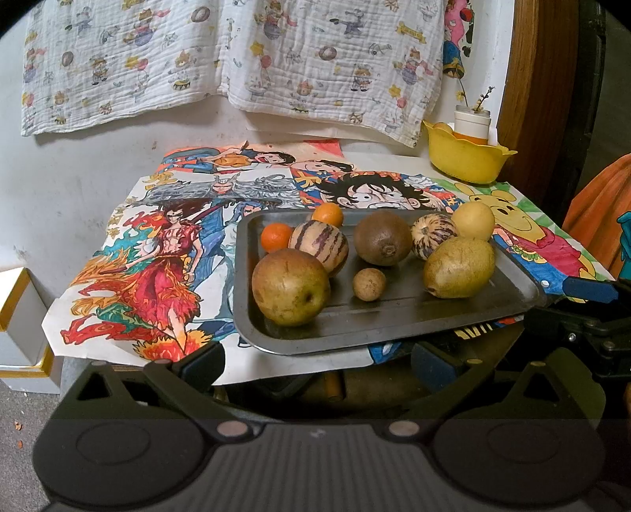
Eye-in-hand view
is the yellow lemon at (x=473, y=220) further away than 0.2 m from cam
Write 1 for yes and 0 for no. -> 1
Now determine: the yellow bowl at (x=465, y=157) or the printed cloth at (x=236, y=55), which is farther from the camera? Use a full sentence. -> Of the pair the yellow bowl at (x=465, y=157) and the printed cloth at (x=236, y=55), the one farther out is the yellow bowl.
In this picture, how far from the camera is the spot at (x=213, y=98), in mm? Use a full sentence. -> The camera is separated from the spot at (x=213, y=98) by 490 mm.
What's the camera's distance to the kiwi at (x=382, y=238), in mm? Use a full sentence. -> The depth of the kiwi at (x=382, y=238) is 255 mm.
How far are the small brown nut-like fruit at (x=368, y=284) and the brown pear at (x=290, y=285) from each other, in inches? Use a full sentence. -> The 3D distance between the small brown nut-like fruit at (x=368, y=284) and the brown pear at (x=290, y=285) comes to 3.0 in.
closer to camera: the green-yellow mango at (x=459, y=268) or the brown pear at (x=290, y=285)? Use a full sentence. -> Of the green-yellow mango at (x=459, y=268) and the brown pear at (x=290, y=285), the shallower in depth is the brown pear.
